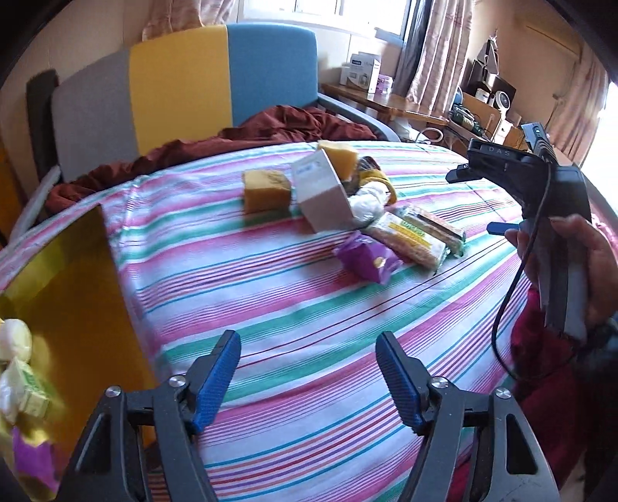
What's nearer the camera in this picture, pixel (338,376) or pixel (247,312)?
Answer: pixel (338,376)
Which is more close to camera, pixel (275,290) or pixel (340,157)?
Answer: pixel (275,290)
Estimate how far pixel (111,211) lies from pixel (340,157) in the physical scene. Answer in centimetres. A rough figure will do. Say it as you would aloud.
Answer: thirty-seven centimetres
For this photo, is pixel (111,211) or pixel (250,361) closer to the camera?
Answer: pixel (250,361)
